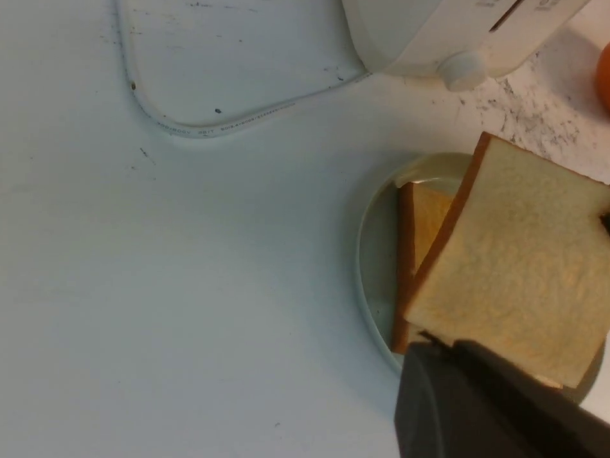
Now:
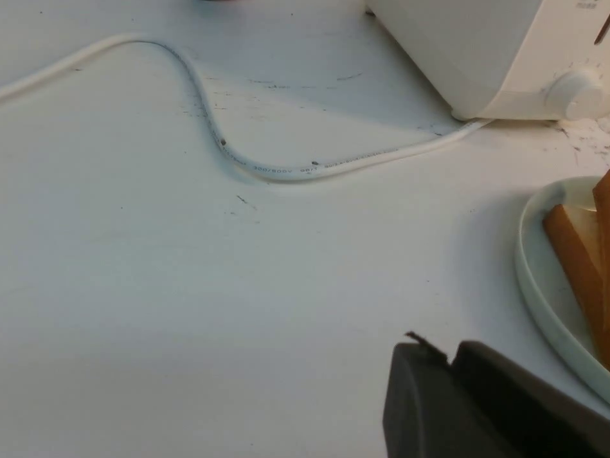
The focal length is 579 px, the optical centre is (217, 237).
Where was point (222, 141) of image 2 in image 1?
[133, 84]
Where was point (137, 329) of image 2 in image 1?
[35, 284]
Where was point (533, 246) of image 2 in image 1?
[378, 214]
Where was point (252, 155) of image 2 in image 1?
[160, 100]
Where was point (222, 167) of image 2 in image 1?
[129, 114]
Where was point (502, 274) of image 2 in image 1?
[344, 239]
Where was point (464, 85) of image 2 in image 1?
[372, 41]
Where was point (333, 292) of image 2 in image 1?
[202, 253]
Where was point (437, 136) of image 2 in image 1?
[339, 82]
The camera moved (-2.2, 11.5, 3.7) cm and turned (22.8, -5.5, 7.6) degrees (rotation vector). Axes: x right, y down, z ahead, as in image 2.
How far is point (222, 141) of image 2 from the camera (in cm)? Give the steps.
Same point in image 1: (133, 84)
Lens distortion: small
Corrected for the turn = (133, 84) rotated by (-22.8, 5.5, -7.6) degrees = (187, 327)
Parallax in y = 327 - 141 = 186 px
Pixels from centre = 327 - 237 = 90 px
Depth = (focal length * move down - pixels from centre * move ahead) / parallax = (579 * 11.5 - 90 * 3.7) / 186 = (6658.5 - 333) / 186 = 6325.5 / 186 = 34.0 cm
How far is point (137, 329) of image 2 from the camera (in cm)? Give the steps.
Same point in image 1: (35, 284)
Lens distortion: small
Corrected for the turn = (35, 284) rotated by (-22.8, 5.5, -7.6) degrees = (101, 556)
Parallax in y = 556 - 329 = 227 px
Pixels from centre = 556 - 237 = 319 px
Depth = (focal length * move down - pixels from centre * move ahead) / parallax = (579 * 11.5 - 319 * 3.7) / 227 = (6658.5 - 1180.3) / 227 = 5478.2 / 227 = 24.1 cm
